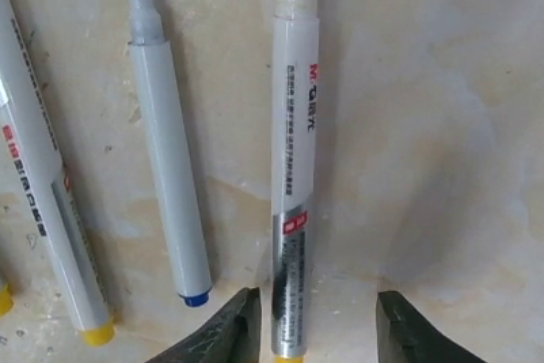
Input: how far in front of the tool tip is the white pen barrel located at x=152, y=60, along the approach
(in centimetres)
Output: 2.1 centimetres
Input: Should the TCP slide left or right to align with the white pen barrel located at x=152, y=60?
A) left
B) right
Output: A
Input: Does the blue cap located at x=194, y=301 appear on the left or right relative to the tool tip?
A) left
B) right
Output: A
